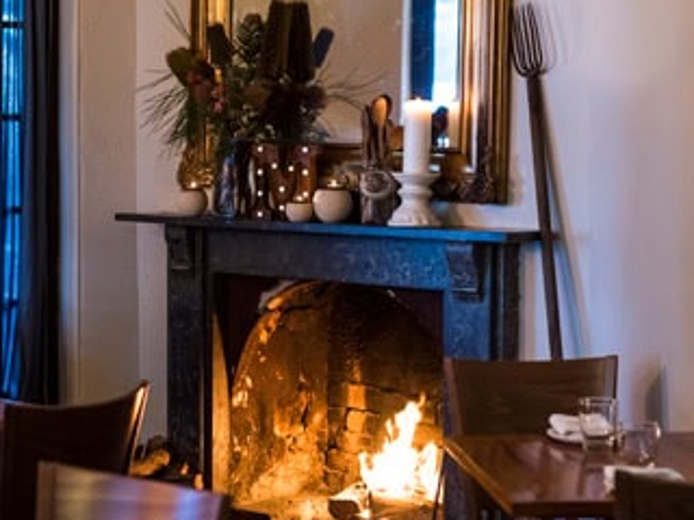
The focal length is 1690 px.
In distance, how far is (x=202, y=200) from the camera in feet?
18.9

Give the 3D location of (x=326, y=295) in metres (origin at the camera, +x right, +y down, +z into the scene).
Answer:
(-0.07, 0.12, 5.86)

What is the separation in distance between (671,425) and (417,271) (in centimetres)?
102

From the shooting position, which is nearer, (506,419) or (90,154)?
(506,419)

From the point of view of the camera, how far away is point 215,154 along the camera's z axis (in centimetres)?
569

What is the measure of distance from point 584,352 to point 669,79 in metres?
0.90

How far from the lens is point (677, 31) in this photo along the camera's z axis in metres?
4.47

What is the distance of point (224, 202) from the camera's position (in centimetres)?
563

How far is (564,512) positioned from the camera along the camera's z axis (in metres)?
3.29

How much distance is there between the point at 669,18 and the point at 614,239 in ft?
2.20

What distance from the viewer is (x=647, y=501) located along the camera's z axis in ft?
9.60

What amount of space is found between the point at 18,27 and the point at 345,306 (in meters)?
1.56

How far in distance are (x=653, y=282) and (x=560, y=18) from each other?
0.91 metres

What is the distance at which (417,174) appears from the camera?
5158mm

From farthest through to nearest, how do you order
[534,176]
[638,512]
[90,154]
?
1. [90,154]
2. [534,176]
3. [638,512]

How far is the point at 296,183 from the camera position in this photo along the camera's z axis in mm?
5531

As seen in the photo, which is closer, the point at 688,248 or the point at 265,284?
the point at 688,248

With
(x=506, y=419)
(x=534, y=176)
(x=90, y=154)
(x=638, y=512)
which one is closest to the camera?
(x=638, y=512)

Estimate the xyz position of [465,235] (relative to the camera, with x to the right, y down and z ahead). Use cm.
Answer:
(35, -7, 502)

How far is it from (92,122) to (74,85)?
0.48 ft

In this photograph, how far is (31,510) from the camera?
3720 millimetres

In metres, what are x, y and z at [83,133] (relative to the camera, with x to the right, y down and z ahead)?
(-0.95, -0.46, 6.03)

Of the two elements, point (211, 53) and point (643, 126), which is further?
point (211, 53)
